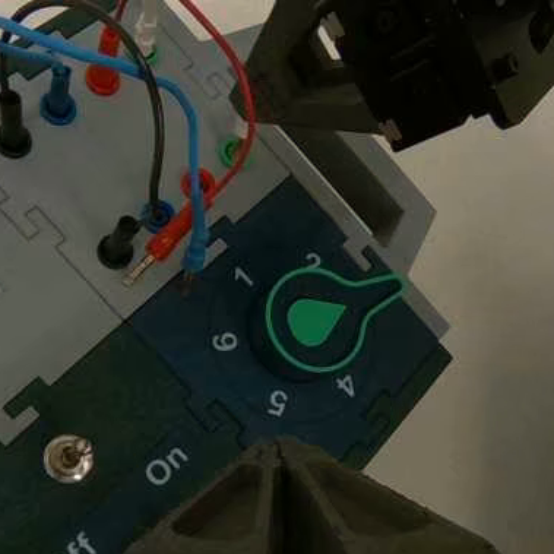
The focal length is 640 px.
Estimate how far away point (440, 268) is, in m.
0.39
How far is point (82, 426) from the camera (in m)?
0.23
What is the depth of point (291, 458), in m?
0.12
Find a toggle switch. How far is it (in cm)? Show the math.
Position in the image: (69, 459)
Opposite edges: (43, 458), (94, 458)
Span in pixels = 94 - 43 = 51 px
True span ≈ 1.7 cm
Distance = focal length × true span / span in pixels = 640 × 1.7 / 51 = 21.3 cm
